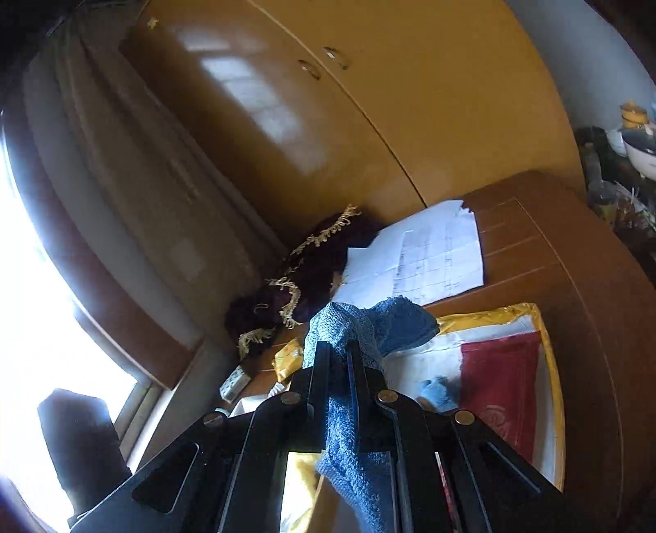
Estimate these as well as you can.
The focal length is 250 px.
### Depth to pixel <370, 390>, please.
approximately 8.4 cm

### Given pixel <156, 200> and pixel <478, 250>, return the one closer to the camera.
pixel <478, 250>

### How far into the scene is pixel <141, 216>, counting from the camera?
approximately 42.1 cm

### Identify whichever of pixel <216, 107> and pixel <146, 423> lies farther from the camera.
pixel <216, 107>

